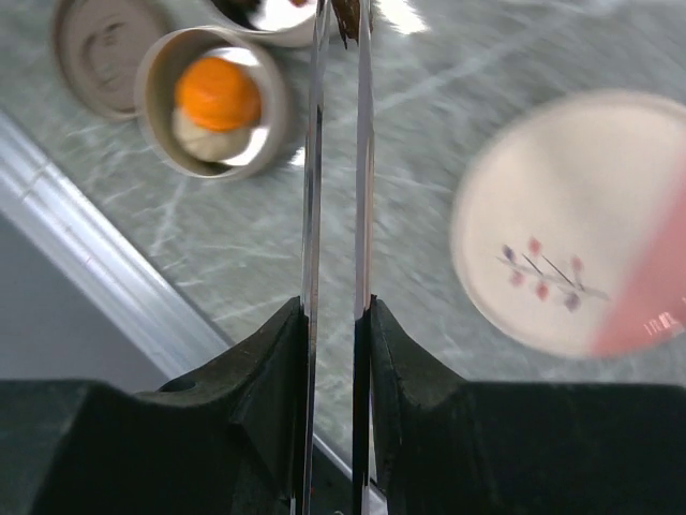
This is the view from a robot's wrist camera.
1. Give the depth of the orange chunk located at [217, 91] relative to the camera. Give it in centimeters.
I'd say 32.0 centimeters.
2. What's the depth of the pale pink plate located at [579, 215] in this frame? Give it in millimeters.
Close to 328 millimeters.
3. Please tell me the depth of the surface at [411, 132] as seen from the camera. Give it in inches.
13.6 inches or so.
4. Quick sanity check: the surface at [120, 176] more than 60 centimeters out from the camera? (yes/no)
no
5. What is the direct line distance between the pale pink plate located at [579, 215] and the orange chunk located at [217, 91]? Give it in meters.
Close to 0.296 meters.
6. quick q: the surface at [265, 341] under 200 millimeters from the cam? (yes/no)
yes
